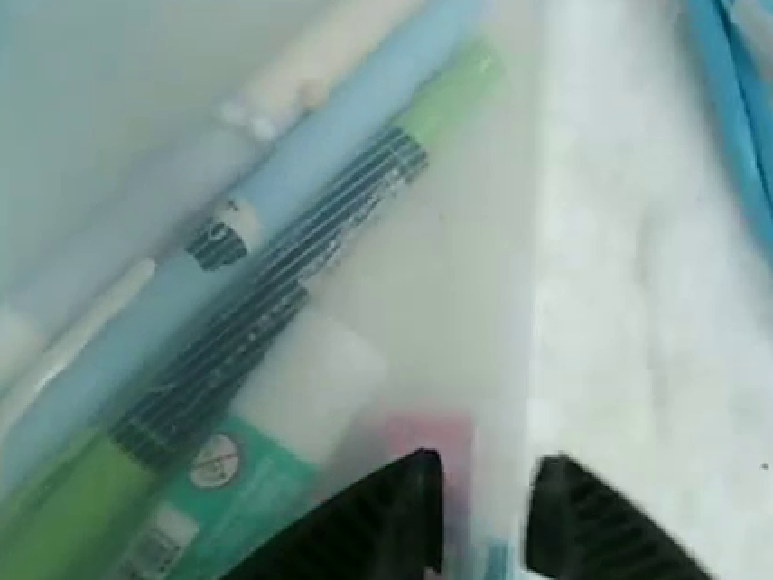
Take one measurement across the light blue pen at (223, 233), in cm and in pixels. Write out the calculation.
True size ≈ 1.2 cm
Edge pixels: (208, 217), (251, 263)
Apparent size = sqrt((251 - 208)^2 + (263 - 217)^2) = 63 px
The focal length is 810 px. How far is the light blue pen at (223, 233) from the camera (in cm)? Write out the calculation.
Distance from the camera = focal length * true size / apparent size = 810 * 1.2 / 63 = 15.4 cm
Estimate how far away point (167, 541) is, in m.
0.14
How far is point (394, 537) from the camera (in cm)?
11.5
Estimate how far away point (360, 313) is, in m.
0.16
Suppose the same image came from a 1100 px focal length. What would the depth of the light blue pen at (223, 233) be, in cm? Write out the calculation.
Distance from the camera = focal length * true size / apparent size = 1100 * 1.2 / 63 = 21.0 cm
